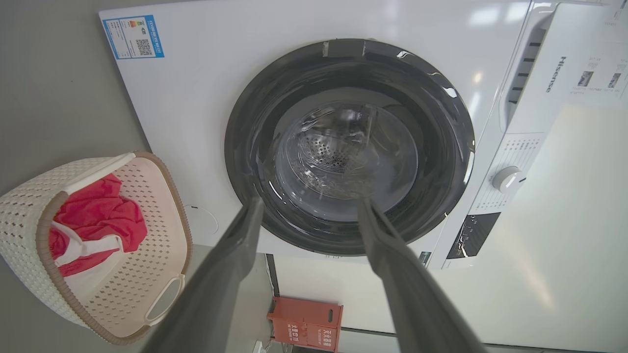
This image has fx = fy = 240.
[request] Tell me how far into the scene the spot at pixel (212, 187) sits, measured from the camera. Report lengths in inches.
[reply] approx. 22.7 inches
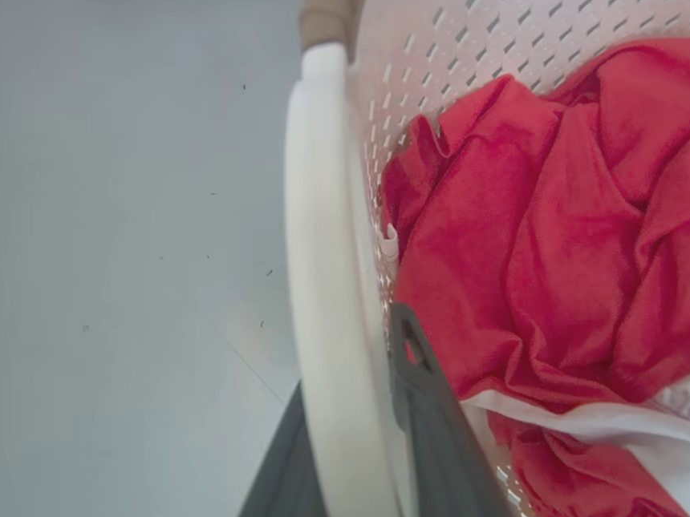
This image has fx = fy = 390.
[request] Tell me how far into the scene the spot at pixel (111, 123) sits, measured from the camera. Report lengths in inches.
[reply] approx. 9.5 inches
